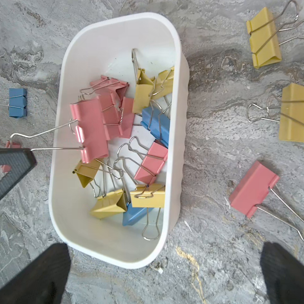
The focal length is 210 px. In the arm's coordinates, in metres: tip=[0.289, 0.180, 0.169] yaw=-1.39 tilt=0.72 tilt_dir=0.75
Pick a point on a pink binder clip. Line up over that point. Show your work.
Pink binder clip: at (89, 131)
Going straight down, the gripper lands at: (227, 199)
Offset right in the image ≈ -0.099 m
Offset up in the image ≈ 0.063 m
Image right, in the arm's axes = (cos(yaw), sin(yaw)) = (cos(-1.39), sin(-1.39)) = (0.180, -0.984)
Image up, in the arm's axes = (-sin(yaw), cos(yaw)) = (0.984, 0.180)
Move = offset right × image right + offset up × image up = -0.099 × (0.180, -0.984) + 0.063 × (0.984, 0.180) = (0.044, 0.109) m
Goal = tip + move = (0.289, 0.180) + (0.044, 0.109) = (0.333, 0.289) m
Distance to move = √(0.044² + 0.109²) = 0.118 m
Lined up already (within 0.02 m)? 0.118 ≥ 0.02, so no
